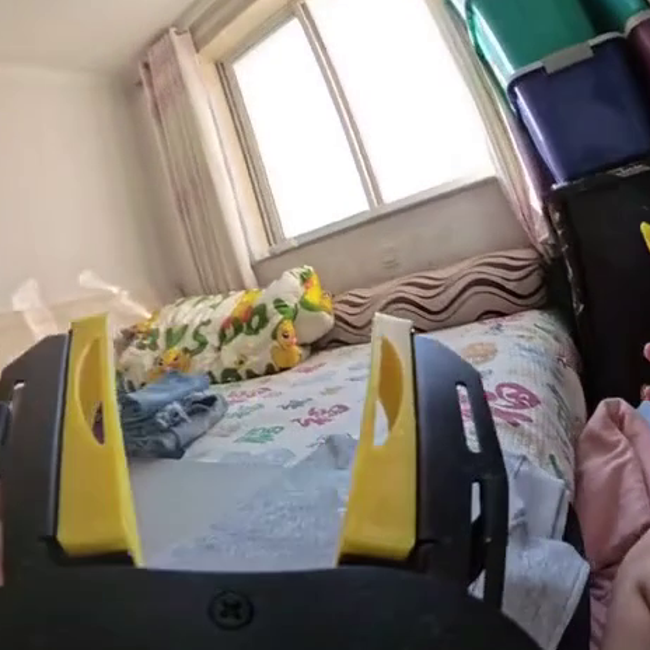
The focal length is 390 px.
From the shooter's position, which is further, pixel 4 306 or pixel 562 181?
pixel 4 306

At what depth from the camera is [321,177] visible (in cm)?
264.1

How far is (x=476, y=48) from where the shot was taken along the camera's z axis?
4.825 feet

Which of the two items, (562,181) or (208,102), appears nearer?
(562,181)

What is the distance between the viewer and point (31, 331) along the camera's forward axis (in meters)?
2.13

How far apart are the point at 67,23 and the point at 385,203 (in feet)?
9.32

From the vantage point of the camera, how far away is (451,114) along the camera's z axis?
2069mm

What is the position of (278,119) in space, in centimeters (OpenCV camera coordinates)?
(-30.6, -154.3, 269.6)

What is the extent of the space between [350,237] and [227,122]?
1.46 metres

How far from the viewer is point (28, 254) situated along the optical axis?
7.320 feet

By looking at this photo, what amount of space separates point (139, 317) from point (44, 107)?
2.03 metres

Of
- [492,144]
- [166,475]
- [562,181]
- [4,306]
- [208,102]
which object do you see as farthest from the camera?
[208,102]

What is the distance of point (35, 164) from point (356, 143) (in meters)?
2.45

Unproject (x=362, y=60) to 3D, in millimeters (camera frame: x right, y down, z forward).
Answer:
(319, -1717, 2249)

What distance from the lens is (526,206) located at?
1.62 meters

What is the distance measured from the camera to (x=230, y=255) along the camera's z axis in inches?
105.66

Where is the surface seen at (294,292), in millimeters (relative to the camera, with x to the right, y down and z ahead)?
(-147, -163, 1938)

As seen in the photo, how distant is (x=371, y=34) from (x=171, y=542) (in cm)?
282.4

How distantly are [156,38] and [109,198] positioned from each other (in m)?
1.55

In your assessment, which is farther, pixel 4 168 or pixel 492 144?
pixel 4 168

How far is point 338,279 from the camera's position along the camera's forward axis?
2.46 meters

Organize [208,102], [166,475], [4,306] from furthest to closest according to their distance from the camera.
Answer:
[208,102] → [4,306] → [166,475]

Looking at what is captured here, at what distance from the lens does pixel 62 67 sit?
247.1cm
